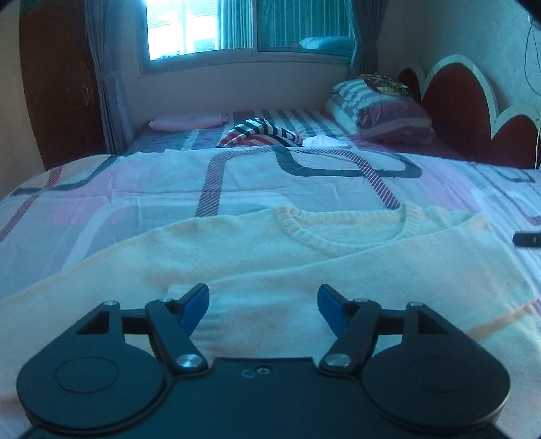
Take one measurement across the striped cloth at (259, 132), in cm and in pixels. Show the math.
Real size ≈ 26.0 cm
Edges: (226, 132), (296, 132)
Size in the image = 296 - 226 = 70 px
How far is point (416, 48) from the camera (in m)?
1.264
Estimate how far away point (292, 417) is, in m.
0.042
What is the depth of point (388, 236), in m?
0.240
